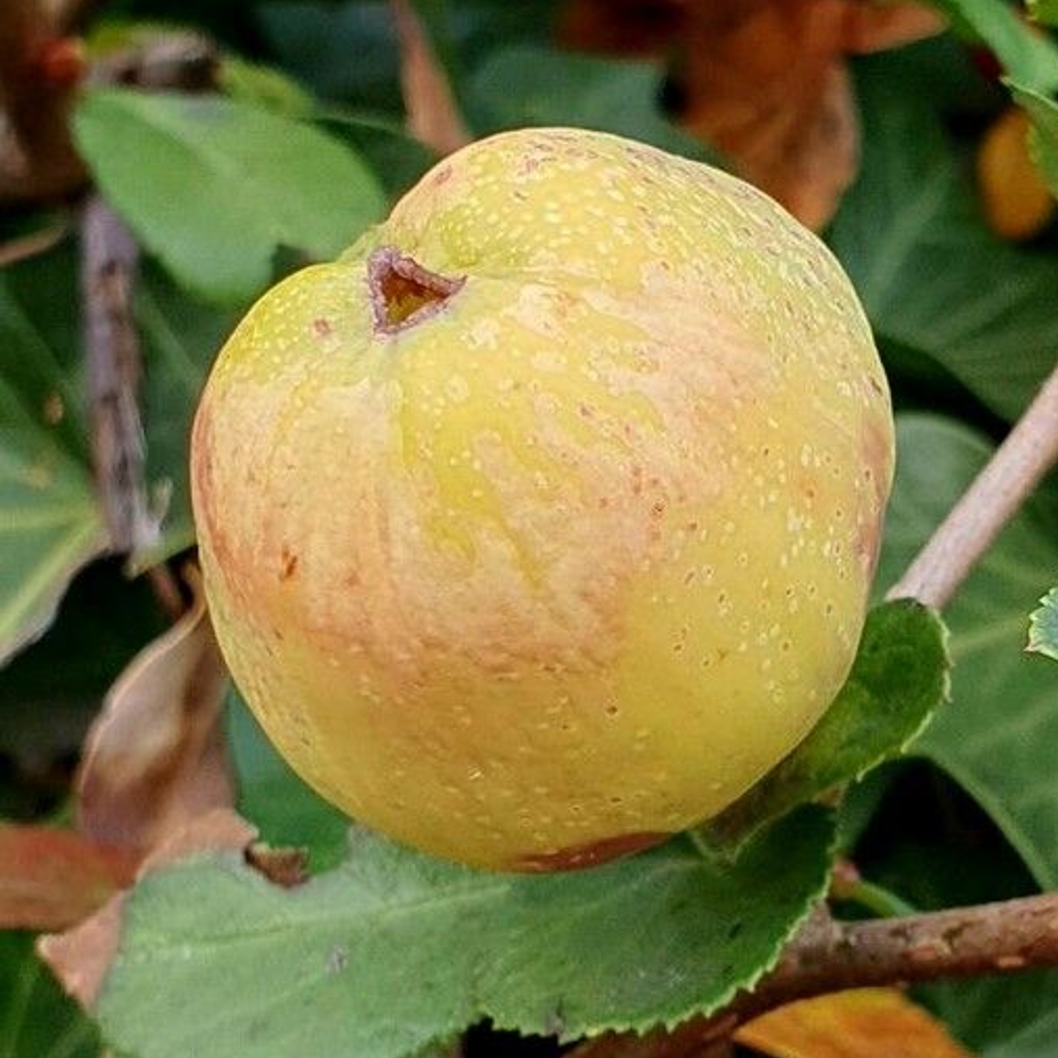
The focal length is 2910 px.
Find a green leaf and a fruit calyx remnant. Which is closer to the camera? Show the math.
Green leaf: at (437, 952), depth: about 18.9 cm
Fruit calyx remnant: at (403, 291), depth: about 16.0 cm
Depths: 16.0 < 18.9
Closer to the camera: fruit calyx remnant
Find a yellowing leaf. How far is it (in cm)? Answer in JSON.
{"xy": [881, 1054], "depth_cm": 21.5}
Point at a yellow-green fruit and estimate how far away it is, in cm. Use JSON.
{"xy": [549, 499], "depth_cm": 15.2}
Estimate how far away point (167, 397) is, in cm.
27.5
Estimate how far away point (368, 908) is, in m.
0.193
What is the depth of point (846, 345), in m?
0.167
